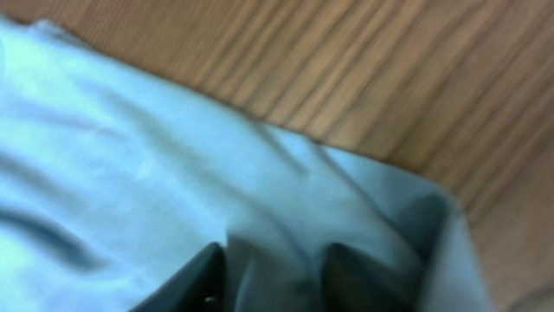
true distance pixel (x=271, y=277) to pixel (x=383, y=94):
7.3 centimeters
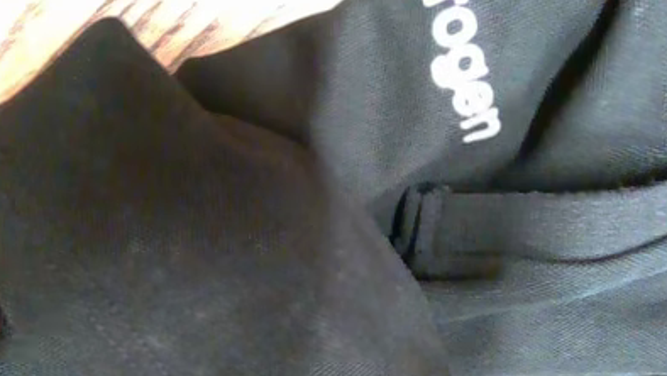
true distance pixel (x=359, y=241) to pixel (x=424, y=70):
4.6 centimeters
